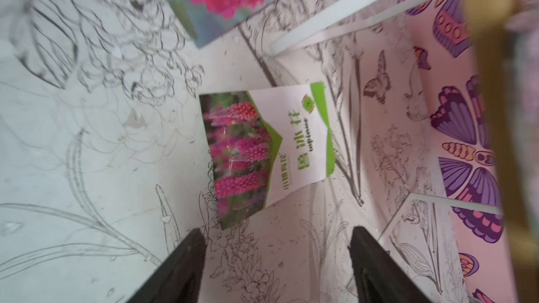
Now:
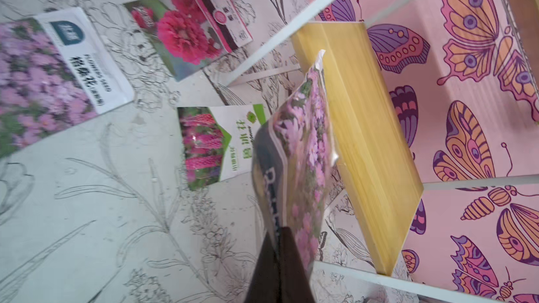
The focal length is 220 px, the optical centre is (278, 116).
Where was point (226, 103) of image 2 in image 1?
[273, 84]
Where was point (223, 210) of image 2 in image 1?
[269, 247]
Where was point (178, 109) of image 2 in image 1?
[201, 97]
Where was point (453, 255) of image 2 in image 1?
hidden
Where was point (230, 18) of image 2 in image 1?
out of view
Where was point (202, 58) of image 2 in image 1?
[238, 7]
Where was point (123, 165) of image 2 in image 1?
[112, 203]
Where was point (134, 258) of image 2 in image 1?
out of view
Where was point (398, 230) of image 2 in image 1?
out of view
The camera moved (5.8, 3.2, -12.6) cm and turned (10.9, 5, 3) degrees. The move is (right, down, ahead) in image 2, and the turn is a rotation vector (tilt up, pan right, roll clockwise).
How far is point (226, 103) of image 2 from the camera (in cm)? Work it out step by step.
Same point in image 1: (273, 84)
Lens distortion: small
Without the rotation = (273, 84) rotated by (-10.9, -5, -3) degrees = (253, 127)
Disparity in x = 253 - 226 = 27 px
Pixels from centre = 253 - 278 = -25 px
Depth = (focal length * move right - pixels from centre * move ahead) / disparity = (220 * 5.8 - (-25) * (-12.6)) / 27 = (1276 - 315) / 27 = 961 / 27 = 35.6 cm
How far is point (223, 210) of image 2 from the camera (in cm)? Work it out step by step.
Same point in image 1: (269, 247)
Lens distortion: small, but non-square pixels can throw off triangulation
Depth by eye ≈ 30.9 cm
